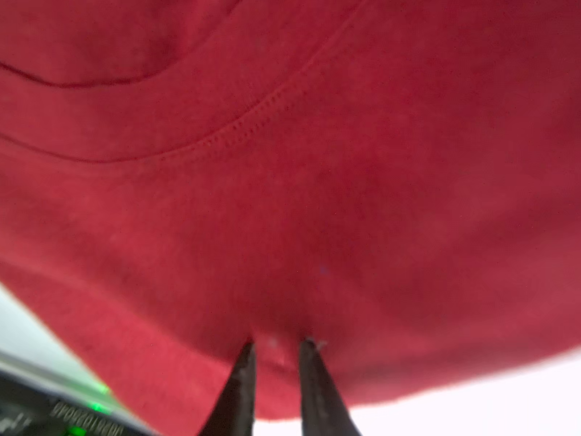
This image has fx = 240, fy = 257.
**Compute the norm of the vector from the point at <39, 25> to the red cloth at <275, 189>. A rough figure will do.**
approx. 79 mm

**Give me the range from the camera to the point at <278, 286>. A rough figure will do.**
approx. 95 mm

**Please tell me the depth of the red cloth at <275, 189> as seen from the camera. A rough figure will do.**
approx. 83 mm

**the depth at the point at <166, 297>? A rough figure will do.**
approx. 98 mm

**How far from the point at <144, 200> is the point at <498, 193>? A rough figure will do.**
approx. 119 mm

**Could you tell me how far apart the point at <278, 286> and the point at <341, 97> really are? A rough figure will do.**
approx. 66 mm

**Range to the point at <39, 25>? A rough figure will do.**
approx. 65 mm

